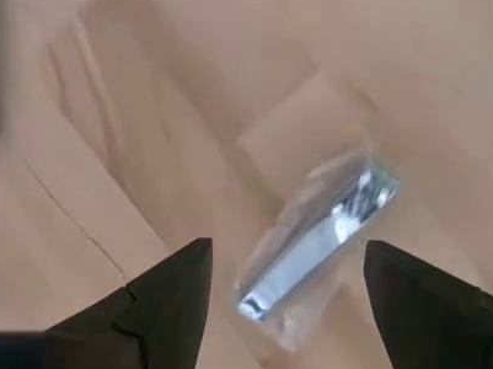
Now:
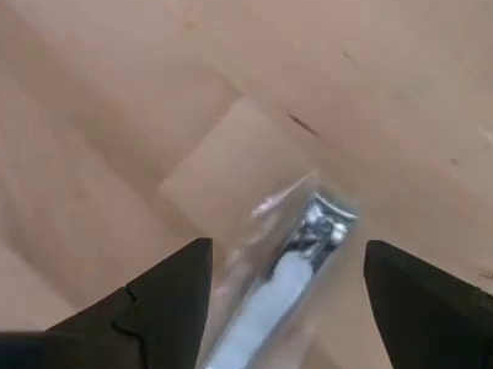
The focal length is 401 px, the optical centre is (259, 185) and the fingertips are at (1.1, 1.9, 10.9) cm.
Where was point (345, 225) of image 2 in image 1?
[389, 191]
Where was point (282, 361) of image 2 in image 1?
[315, 296]
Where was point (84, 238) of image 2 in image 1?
[170, 174]
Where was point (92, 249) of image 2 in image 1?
[176, 185]
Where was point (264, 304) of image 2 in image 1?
[309, 248]
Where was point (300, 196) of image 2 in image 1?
[353, 162]
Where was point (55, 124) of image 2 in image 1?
[157, 74]
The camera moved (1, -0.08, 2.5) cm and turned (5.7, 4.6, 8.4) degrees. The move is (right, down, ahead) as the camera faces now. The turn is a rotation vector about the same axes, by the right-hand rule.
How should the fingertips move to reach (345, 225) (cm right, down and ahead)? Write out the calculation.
Match in image 1: (389, 191)
Lens distortion: small
Corrected for the turn = (389, 191) rotated by (-5.7, -4.6, -8.4) degrees = (357, 214)
Disparity in x = 357 − 345 = 12 px
Pixels from centre = 357 − 259 = 98 px
Depth = (focal length × move right − pixels from centre × move ahead) / disparity = (401 × 1 − 98 × 2.5) / 12 = (401 − 245) / 12 = 156 / 12 = 13.0 cm
Right of the camera = (x − centre x) × depth / focal length = (345 − 259) × 13.0 / 401 = 2.8 cm
Down from the camera = (y − centre y) × depth / focal length = (225 − 185) × 13.0 / 401 = 1.3 cm
Offset = (right, down, depth) − fingertips = (2.8, 1.3, 13.0) − (1.1, 1.9, 10.9) = (1.7, -0.6, 2.1) cm
Between the fingers? no
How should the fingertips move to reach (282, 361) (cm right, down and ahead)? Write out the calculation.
Match in image 1: (315, 296)
Lens distortion: small
Corrected for the turn = (315, 296) rotated by (-5.7, -4.6, -8.4) degrees = (303, 332)
Disparity in y = 332 − 361 = -29 px
Pixels from centre = 332 − 185 = 147 px
Depth = (focal length × move down − pixels from centre × move ahead) / disparity = (401 × (-0.08) − 147 × 2.5) / (-29) = (-32.08 − 367.5) / (-29) = -399.58 / (-29) = 13.8 cm
Right of the camera = (x − centre x) × depth / focal length = (282 − 259) × 13.8 / 401 = 0.8 cm
Down from the camera = (y − centre y) × depth / focal length = (361 − 185) × 13.8 / 401 = 6.1 cm
Offset = (right, down, depth) − fingertips = (0.8, 6.1, 13.8) − (1.1, 1.9, 10.9) = (-0.3, 4.2, 2.9) cm
Between the fingers? no
